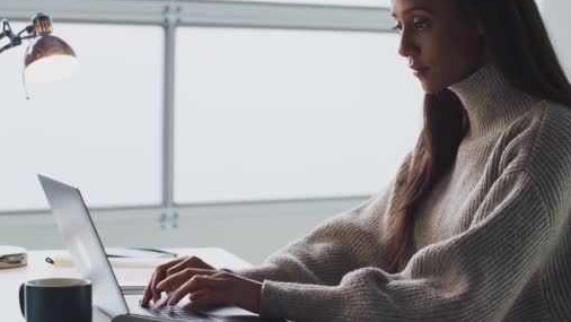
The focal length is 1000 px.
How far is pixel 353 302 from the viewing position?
4.66 feet

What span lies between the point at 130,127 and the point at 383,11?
114 centimetres

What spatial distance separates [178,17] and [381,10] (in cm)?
87

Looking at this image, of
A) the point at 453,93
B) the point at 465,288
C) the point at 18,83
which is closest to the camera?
the point at 465,288

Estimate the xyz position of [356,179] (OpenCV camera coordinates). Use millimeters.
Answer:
(292, 75, 4147)

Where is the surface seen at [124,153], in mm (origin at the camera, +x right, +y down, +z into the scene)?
(-595, -29, 3714)

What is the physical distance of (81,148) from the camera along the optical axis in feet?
11.9

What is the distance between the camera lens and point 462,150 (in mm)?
1786

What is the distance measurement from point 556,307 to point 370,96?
8.61ft

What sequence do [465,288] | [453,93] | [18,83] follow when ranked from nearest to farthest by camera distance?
[465,288] < [453,93] < [18,83]

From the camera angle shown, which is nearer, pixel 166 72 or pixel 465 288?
pixel 465 288

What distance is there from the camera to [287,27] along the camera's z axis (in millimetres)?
3888

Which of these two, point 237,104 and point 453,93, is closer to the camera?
point 453,93

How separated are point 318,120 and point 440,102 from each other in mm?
2129

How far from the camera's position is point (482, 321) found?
1.43 m

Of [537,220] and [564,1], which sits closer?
[537,220]

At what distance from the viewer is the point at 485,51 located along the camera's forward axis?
1.69m

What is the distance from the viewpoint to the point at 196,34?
12.3 ft

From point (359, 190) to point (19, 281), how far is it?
2.38 metres

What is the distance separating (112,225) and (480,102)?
2204 mm

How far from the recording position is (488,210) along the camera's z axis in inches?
59.0

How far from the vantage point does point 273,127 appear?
12.9 feet

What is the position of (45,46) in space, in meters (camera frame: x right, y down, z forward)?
(-0.53, -0.25, 2.20)
